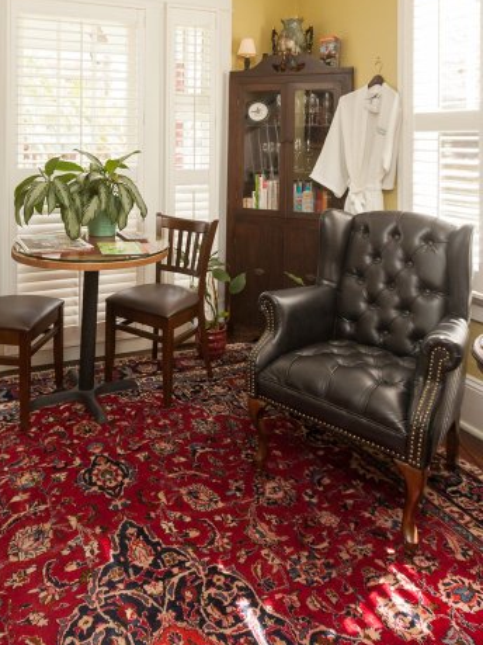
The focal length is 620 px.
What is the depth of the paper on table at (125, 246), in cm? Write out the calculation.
Edge pixels: (97, 244), (148, 244)
Actual size ≈ 27.5 cm
Apparent size = 148 - 97 = 51 px
Distance = focal length · actual size / apparent size = 620 · 27.5 / 51 = 334.3 cm
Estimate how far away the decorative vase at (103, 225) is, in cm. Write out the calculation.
Edge pixels: (87, 227), (116, 227)
Actual size ≈ 16.8 cm
Apparent size = 116 - 87 = 29 px
Distance = focal length · actual size / apparent size = 620 · 16.8 / 29 = 359.2 cm
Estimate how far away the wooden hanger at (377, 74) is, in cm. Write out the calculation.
Edge pixels: (379, 55), (369, 87)
Actual size ≈ 20.1 cm
Apparent size = √((379 - 369)² + (87 - 55)²) = 34 px
Distance = focal length · actual size / apparent size = 620 · 20.1 / 34 = 366.5 cm
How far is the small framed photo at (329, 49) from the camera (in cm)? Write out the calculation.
Edge pixels: (330, 35), (330, 66)
Actual size ≈ 20.1 cm
Apparent size = 66 - 35 = 31 px
Distance = focal length · actual size / apparent size = 620 · 20.1 / 31 = 402.0 cm
